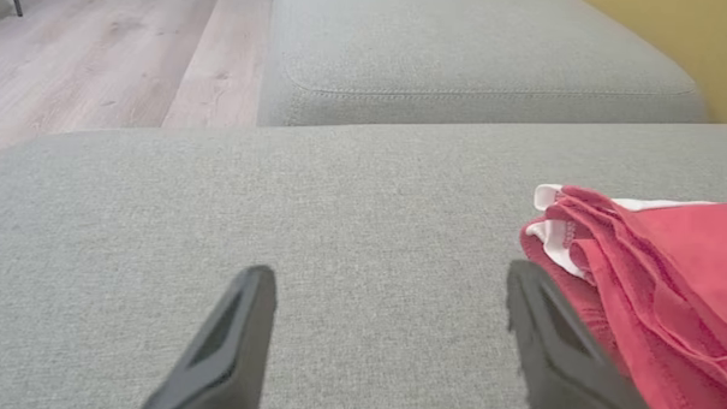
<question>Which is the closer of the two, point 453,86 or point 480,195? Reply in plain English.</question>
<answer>Point 480,195 is nearer the lens.</answer>
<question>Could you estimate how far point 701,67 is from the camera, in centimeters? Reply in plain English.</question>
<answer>Somewhere near 80.4cm.</answer>
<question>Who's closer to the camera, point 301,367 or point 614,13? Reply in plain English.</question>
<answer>Closer: point 301,367</answer>
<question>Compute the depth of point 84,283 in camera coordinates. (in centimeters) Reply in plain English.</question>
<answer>Close to 31.4cm.</answer>
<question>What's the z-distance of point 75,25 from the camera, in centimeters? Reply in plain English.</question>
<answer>Looks like 199.2cm.</answer>
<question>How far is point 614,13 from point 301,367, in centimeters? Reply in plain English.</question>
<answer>It comes to 99.4cm.</answer>
